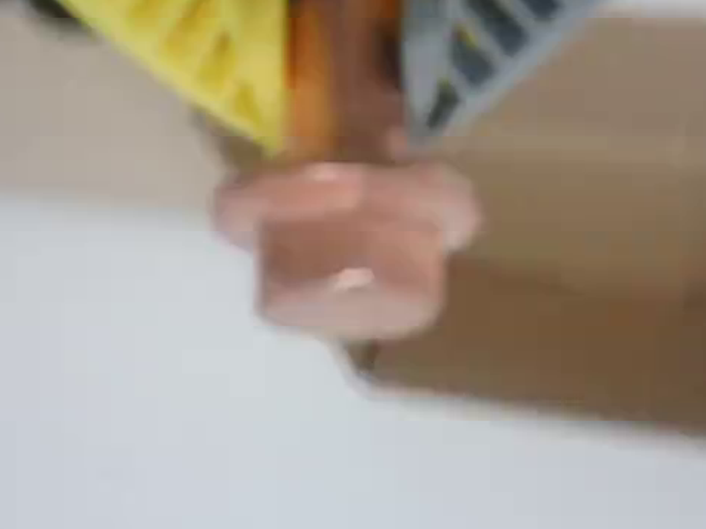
Query: What's the range from the camera to the surface at [28, 420]?
Options: 0.20 m | 0.35 m
Result: 0.35 m
Query: Tell me how far into the scene the surface at [350, 70] sits, measured from the camera.
Options: 0.07 m | 0.13 m
Result: 0.13 m
Query: Guess how far the surface at [360, 17] is from the lens.
Options: 0.13 m | 0.07 m | 0.24 m
Result: 0.13 m
Query: Depth reading at the surface at [347, 131]?
Options: 0.26 m | 0.55 m | 0.13 m | 0.06 m
Result: 0.13 m
Query: 0.06 m: is the surface at [336, 102] farther than that from the camera?
Options: Yes | No
Result: Yes
Query: distance from camera to the surface at [188, 391]?
Options: 0.35 m | 0.10 m | 0.18 m | 0.05 m
Result: 0.35 m
Query: depth of the surface at [350, 141]
Options: 0.07 m | 0.13 m
Result: 0.13 m
